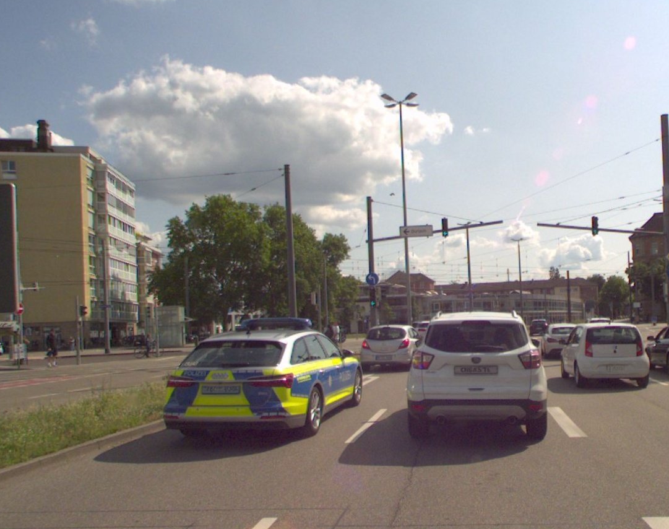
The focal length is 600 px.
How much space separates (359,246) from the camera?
33363 mm

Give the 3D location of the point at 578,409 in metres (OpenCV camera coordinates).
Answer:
(4.14, 2.40, 9.42)

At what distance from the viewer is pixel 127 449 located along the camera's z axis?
796 cm

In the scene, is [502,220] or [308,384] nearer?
[308,384]

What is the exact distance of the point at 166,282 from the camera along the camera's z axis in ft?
271

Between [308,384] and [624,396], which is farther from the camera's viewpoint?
[624,396]

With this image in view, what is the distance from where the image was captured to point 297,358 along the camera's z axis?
7.73m

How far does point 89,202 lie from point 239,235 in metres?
18.4

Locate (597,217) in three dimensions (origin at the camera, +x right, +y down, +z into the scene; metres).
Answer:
(12.03, -2.16, 25.76)

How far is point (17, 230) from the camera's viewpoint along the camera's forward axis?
861cm

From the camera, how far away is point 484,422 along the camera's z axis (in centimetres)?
703

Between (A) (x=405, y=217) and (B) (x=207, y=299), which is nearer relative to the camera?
(A) (x=405, y=217)

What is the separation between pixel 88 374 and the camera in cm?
2634

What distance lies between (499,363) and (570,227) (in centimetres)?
2158

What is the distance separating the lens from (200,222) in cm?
8414

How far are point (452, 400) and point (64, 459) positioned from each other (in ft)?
14.6

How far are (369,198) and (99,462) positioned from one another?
71.1ft

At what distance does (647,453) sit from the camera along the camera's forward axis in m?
6.12

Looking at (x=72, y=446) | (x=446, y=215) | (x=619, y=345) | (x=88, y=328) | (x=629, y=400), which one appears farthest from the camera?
(x=88, y=328)

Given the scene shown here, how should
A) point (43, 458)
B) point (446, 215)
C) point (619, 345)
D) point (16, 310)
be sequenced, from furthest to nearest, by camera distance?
point (446, 215) > point (619, 345) > point (16, 310) > point (43, 458)

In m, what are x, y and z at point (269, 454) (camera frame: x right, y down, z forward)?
(-0.70, 2.21, 7.18)

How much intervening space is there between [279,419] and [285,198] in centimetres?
1548

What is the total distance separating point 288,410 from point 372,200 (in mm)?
20990
